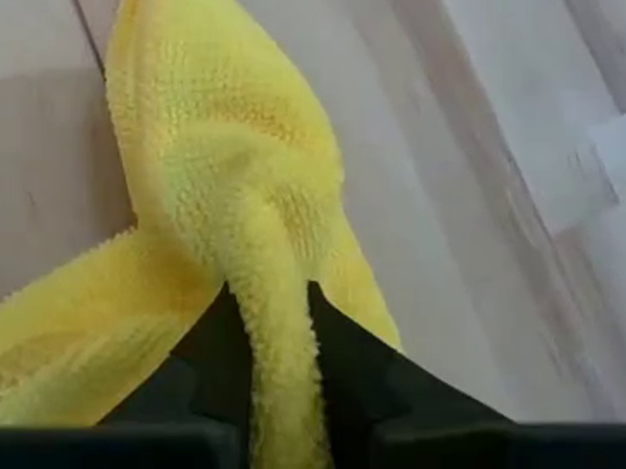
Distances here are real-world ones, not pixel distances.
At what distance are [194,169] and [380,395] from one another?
65mm

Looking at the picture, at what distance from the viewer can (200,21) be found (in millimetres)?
129

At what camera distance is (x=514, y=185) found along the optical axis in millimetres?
205

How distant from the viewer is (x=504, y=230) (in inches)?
7.74

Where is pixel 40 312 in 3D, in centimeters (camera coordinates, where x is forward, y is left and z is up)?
(10.9, 5.6, -1.6)

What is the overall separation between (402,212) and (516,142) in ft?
0.20

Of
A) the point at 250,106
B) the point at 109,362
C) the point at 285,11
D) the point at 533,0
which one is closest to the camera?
the point at 109,362

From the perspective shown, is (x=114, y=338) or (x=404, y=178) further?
(x=404, y=178)

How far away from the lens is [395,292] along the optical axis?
169 millimetres

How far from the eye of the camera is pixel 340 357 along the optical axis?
0.248 ft

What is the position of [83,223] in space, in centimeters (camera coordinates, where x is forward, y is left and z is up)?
(12.8, 5.5, 0.3)

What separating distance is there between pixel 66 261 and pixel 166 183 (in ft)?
0.11

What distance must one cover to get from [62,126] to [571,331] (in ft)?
0.56

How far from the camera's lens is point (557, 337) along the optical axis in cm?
19.5

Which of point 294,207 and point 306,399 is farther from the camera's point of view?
point 294,207

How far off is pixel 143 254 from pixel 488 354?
0.370ft

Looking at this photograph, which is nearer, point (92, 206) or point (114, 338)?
point (114, 338)

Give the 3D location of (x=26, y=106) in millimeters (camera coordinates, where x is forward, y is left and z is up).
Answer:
(128, 71, 32)

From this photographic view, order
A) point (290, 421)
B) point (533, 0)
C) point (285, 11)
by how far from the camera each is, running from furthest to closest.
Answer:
point (533, 0), point (285, 11), point (290, 421)

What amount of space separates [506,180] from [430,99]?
38mm

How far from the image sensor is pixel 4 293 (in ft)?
0.38

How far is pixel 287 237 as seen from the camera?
0.11 meters

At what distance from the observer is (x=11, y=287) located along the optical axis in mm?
117
